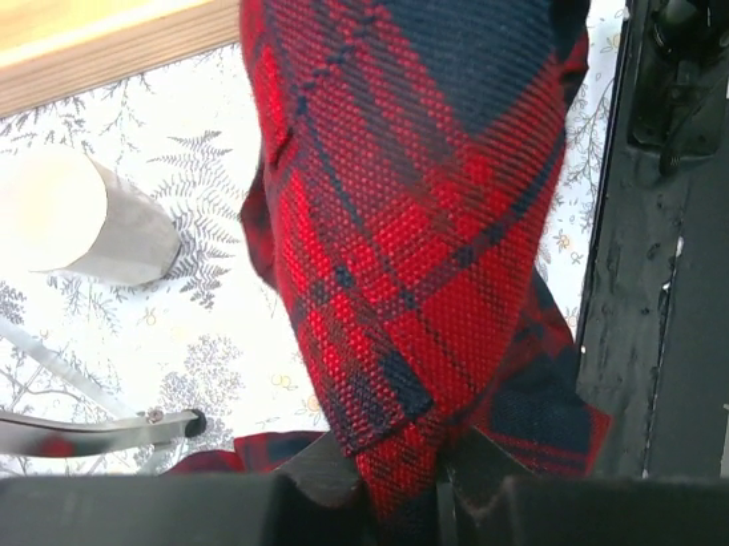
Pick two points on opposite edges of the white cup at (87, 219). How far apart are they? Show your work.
Real size ≈ 7.2 cm
Endpoints: (80, 273), (96, 163)
Size in the image = √((96 − 80)² + (273 − 163)²) = 111 px
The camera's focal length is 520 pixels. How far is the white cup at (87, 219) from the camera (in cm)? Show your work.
Distance from the camera = focal length × real size ÷ size in the image = 520 × 7.2 ÷ 111 = 33.7 cm
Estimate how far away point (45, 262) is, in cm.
32.6
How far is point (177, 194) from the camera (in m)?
0.443
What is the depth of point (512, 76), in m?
0.083
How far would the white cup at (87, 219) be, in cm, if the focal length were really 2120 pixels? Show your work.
Distance from the camera = focal length × real size ÷ size in the image = 2120 × 7.2 ÷ 111 = 137.5 cm
